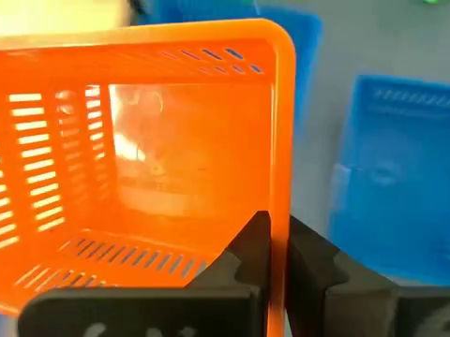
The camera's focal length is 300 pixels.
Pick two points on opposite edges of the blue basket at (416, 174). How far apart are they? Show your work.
Actual size ≈ 15.5 cm
Opposite edges: (405, 277), (426, 83)
Size in pixels = √((426 − 405)² + (277 − 83)²) = 195 px
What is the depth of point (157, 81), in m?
0.173
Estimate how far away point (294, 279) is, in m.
0.077
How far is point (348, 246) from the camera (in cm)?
28.2
